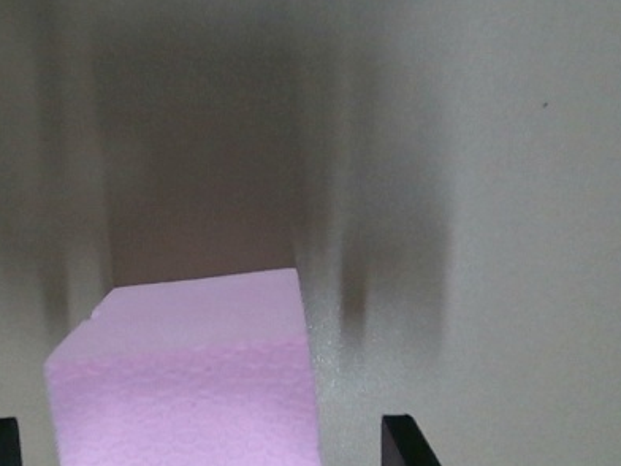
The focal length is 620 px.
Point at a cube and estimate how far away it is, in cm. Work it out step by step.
Position in the image: (190, 433)
Endpoints: (58, 452), (315, 423)
Apparent size = sqrt((315 - 58)**2 + (452 - 423)**2) = 259 px
Real size ~ 5.8 cm
Distance = focal length * real size / apparent size = 620 * 5.8 / 259 = 13.9 cm
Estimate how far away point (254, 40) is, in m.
0.182
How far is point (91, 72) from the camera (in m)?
0.185
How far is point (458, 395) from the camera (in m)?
0.197
